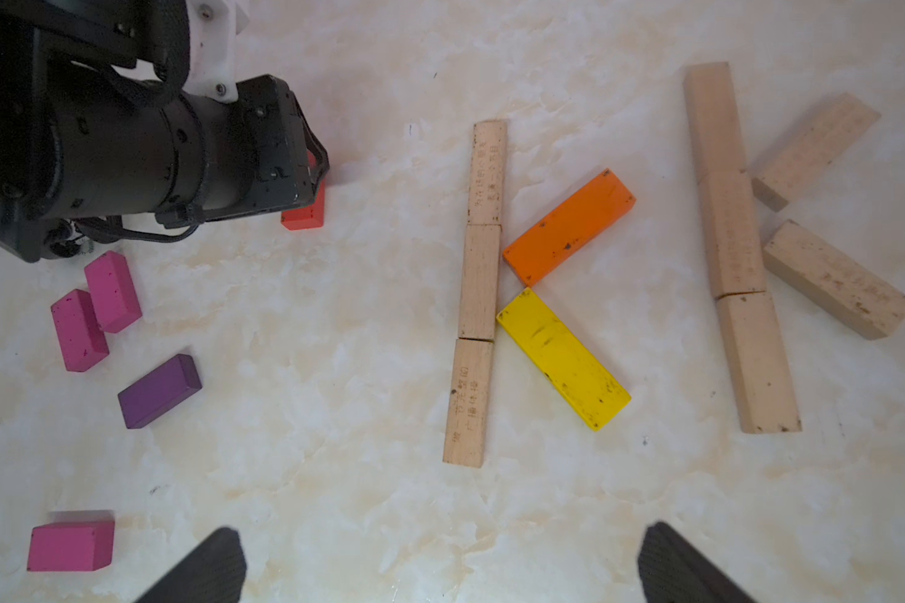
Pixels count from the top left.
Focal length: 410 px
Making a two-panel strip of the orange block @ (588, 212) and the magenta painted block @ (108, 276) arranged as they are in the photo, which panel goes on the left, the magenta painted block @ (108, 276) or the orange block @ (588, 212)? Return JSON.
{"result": "the magenta painted block"}
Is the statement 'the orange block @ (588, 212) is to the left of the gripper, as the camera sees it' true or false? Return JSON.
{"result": "false"}
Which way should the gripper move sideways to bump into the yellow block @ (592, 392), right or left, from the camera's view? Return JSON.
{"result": "right"}
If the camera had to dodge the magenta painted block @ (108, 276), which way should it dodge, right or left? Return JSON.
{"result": "right"}
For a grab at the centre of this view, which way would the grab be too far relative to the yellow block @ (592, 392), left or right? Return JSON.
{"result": "left"}
